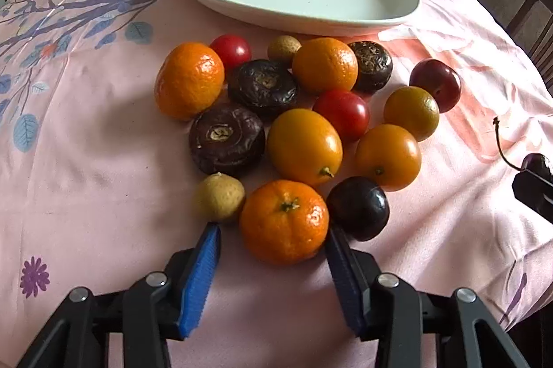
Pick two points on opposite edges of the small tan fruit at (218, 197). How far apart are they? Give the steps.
Actual span ≈ 2.2 cm
Endpoints: (210, 220), (228, 175)
Apparent span = √((228 − 210)² + (220 − 175)²) = 48 px
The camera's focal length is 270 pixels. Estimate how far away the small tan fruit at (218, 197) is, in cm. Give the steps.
Depth = focal length × actual span / apparent span = 270 × 2.2 / 48 = 12.4 cm
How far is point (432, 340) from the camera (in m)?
0.09
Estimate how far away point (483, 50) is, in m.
0.23
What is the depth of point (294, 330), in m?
0.10
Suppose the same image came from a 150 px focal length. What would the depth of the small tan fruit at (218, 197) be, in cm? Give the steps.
Depth = focal length × actual span / apparent span = 150 × 2.2 / 48 = 6.9 cm
